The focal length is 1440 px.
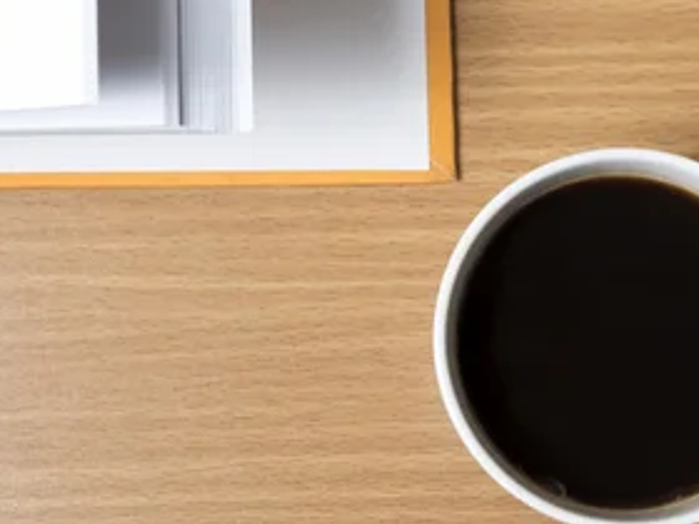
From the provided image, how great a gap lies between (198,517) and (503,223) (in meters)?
0.14

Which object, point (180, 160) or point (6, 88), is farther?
point (180, 160)

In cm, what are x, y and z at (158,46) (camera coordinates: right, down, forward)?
(-5, -6, 40)

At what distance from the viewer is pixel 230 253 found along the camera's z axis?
1.54ft

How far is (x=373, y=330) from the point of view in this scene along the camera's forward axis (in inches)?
18.3

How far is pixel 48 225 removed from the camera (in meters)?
0.48

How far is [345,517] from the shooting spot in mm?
465

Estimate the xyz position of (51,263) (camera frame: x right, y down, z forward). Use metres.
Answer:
(-0.10, 0.00, 0.48)

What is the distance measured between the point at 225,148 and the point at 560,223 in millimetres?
113

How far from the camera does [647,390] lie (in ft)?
1.43

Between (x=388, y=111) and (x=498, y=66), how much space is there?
0.04 metres

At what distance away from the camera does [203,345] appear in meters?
0.47

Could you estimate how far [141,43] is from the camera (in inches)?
15.8

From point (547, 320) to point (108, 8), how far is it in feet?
0.52

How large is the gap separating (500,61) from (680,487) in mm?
144

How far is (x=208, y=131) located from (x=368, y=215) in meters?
0.07

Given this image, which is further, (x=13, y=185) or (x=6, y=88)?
(x=13, y=185)

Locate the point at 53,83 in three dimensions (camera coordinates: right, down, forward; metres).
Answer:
(-0.08, -0.05, 0.37)

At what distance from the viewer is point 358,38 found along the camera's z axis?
46 centimetres

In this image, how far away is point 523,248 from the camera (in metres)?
0.43
